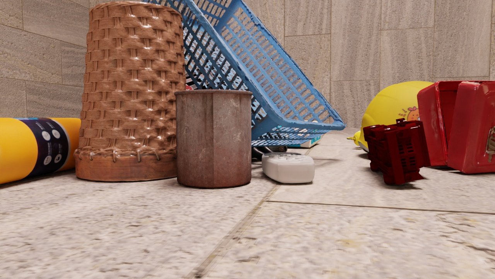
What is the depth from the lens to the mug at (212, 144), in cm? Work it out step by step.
Opposite edges: (212, 89), (212, 188)
Real span across the line of sight ≈ 11.9 cm
Apparent span = 188 - 89 = 99 px
Focal length ≈ 350 px
Distance from the camera = focal length * real span / apparent span = 350 * 11.9 / 99 = 42.1 cm
